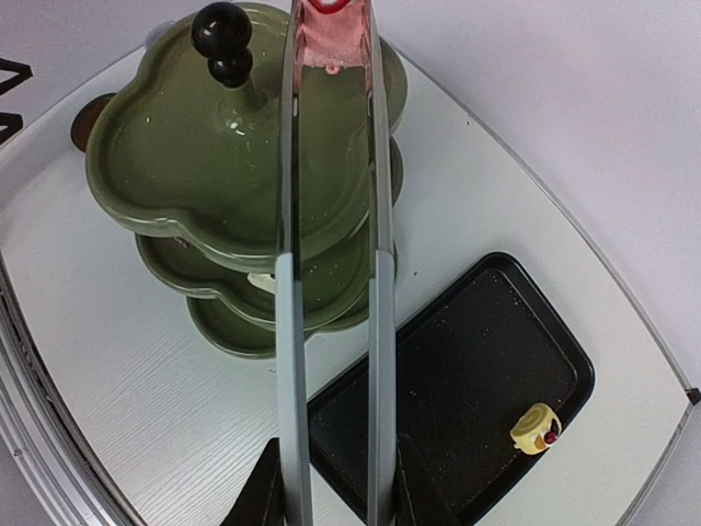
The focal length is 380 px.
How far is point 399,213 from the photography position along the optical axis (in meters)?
0.47

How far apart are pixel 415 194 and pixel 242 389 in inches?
12.70

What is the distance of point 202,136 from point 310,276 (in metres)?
0.14

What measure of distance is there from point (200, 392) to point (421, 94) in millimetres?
517

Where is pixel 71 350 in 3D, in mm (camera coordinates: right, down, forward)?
(-340, 108, 381)

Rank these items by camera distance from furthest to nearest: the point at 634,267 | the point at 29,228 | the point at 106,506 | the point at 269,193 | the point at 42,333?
the point at 634,267 → the point at 29,228 → the point at 42,333 → the point at 106,506 → the point at 269,193

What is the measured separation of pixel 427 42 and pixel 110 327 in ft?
2.01

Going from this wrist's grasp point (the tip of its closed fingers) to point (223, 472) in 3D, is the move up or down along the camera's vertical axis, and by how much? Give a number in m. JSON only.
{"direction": "down", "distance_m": 0.181}

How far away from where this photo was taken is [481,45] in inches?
17.58

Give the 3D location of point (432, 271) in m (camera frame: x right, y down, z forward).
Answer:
(0.110, 0.009, 0.454)

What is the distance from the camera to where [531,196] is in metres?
0.50

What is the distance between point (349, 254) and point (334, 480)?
0.835 ft

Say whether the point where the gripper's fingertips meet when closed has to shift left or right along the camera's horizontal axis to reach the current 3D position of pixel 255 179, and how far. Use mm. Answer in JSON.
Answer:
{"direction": "left", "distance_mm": 48}

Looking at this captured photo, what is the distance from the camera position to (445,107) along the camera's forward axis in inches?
21.03

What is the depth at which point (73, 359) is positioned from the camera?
0.38 m

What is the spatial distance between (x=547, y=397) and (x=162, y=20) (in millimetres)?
845

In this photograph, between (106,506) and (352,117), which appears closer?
(352,117)

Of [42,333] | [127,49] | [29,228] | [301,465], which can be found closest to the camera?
[301,465]

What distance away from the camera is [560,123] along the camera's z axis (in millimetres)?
427

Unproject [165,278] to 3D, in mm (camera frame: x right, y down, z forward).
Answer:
(-144, 12, 284)

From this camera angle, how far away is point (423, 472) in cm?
7.4

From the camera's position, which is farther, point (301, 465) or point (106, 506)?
point (106, 506)

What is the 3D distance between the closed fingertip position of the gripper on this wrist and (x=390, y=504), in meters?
0.02

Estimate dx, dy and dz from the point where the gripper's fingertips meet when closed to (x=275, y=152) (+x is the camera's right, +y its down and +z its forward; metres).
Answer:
(-0.038, -0.115, 0.113)

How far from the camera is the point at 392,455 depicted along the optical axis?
7.6 centimetres

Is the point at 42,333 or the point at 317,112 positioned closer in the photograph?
the point at 317,112

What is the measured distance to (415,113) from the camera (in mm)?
525
